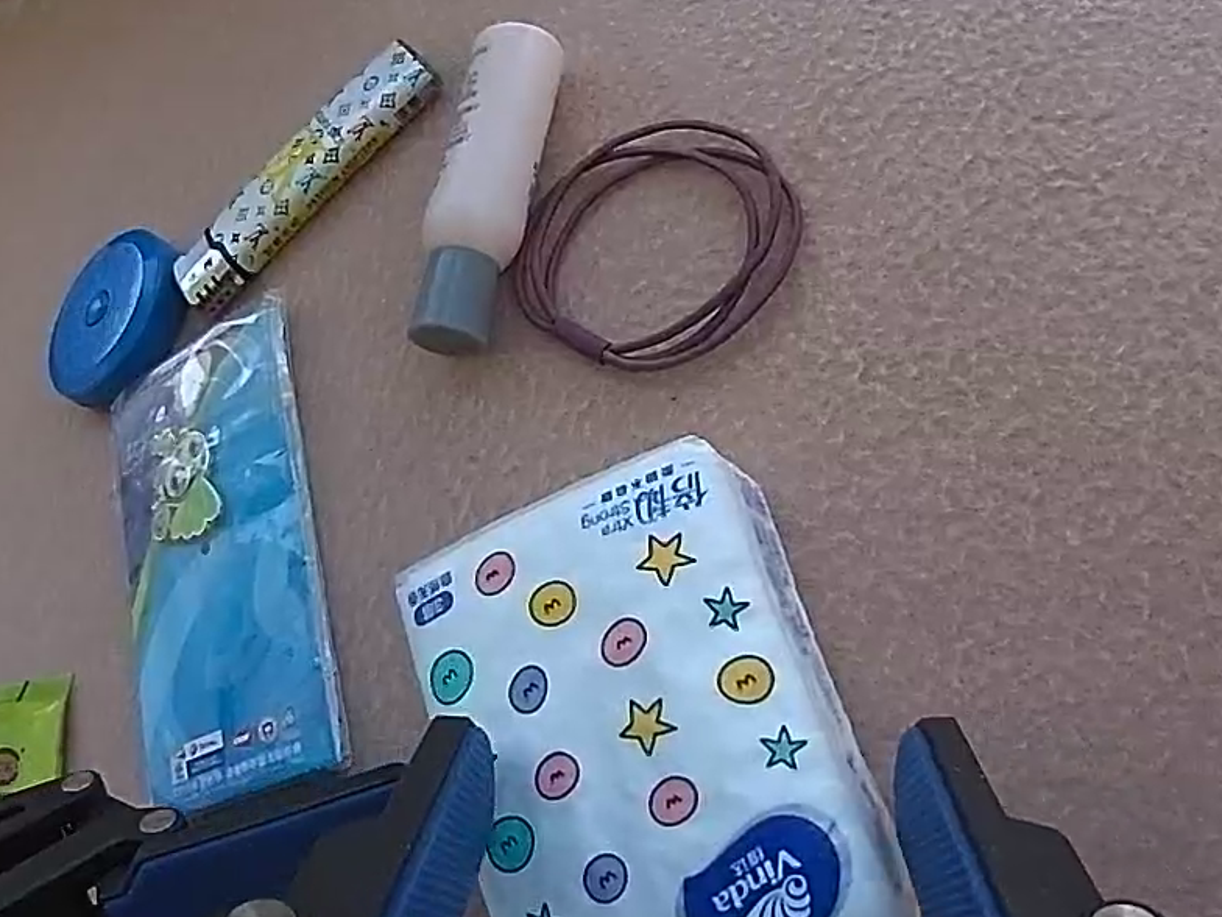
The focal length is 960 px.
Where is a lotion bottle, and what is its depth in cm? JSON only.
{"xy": [515, 67], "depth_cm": 18.1}
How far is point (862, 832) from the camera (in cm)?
11.2
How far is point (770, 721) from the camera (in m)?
0.116
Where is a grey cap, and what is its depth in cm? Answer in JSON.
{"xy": [454, 300], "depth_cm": 17.1}
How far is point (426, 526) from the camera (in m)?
0.175
